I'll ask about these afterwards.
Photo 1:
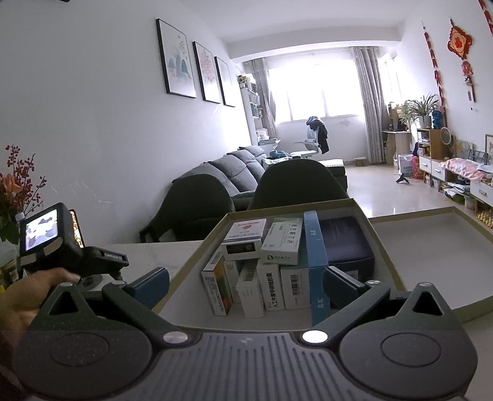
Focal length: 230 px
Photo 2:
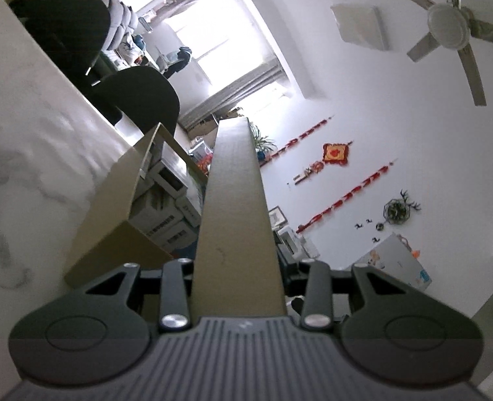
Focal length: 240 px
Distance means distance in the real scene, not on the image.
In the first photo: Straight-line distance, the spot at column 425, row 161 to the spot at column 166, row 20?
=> Straight line: 3.330 m.
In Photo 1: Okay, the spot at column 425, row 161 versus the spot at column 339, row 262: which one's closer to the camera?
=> The spot at column 339, row 262 sits closer.
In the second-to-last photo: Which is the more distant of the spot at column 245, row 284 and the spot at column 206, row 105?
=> Farther: the spot at column 206, row 105
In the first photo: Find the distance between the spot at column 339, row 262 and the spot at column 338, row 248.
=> My estimate is 0.036 m.
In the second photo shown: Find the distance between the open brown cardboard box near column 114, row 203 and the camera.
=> 0.210 m or so.
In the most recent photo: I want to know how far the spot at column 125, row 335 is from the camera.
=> The camera is 0.051 m from the spot at column 125, row 335.
